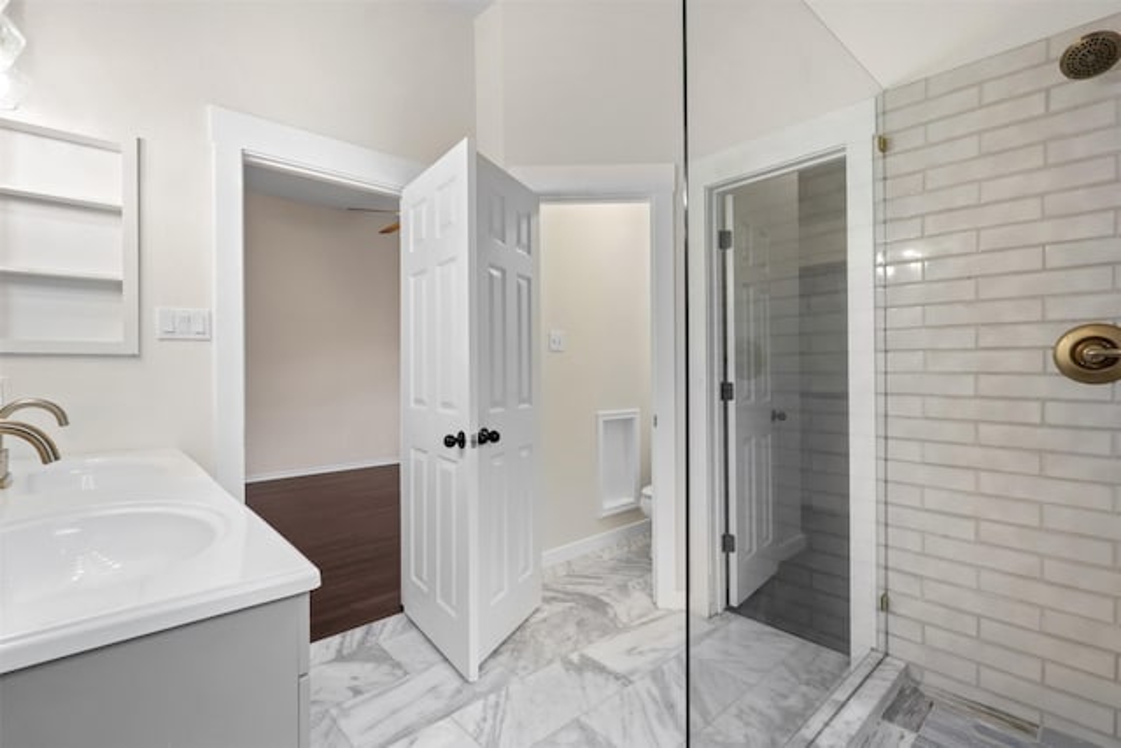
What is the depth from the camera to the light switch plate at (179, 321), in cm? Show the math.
Edges: (154, 323), (211, 324)
Actual span parallel to the image plane ≈ 19.2 cm
Apparent span = √((211 - 154)² + (324 - 323)²) = 57 px
Focal length ≈ 520 px
Distance = focal length × actual span / apparent span = 520 × 19.2 / 57 = 175.2 cm
